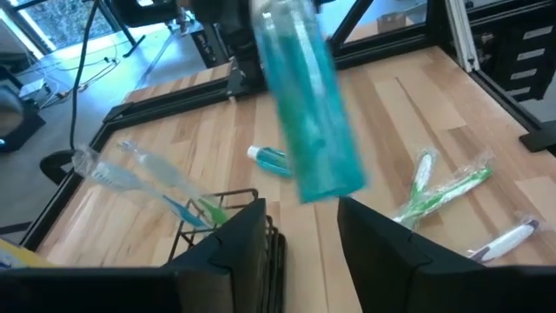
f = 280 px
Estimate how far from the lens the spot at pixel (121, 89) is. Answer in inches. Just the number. 121.8
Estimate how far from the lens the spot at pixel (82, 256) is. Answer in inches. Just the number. 15.8
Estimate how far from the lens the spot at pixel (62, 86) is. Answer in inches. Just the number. 142.8
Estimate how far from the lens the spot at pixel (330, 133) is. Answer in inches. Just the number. 3.2
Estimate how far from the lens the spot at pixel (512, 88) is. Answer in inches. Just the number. 22.6
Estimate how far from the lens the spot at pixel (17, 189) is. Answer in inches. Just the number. 88.8
